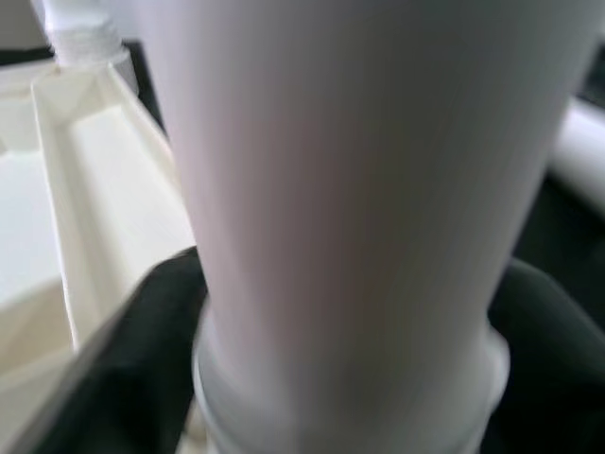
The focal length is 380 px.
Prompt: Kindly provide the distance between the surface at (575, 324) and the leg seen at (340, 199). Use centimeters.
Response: 4.7 centimeters.

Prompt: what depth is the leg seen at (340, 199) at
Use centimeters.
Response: 4.4 centimeters.

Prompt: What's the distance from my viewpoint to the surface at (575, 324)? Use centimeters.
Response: 6.1 centimeters.

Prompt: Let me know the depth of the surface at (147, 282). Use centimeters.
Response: 6.6 centimeters.

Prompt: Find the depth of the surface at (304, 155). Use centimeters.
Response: 4.3 centimeters.

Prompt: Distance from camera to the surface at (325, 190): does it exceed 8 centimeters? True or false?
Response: False.

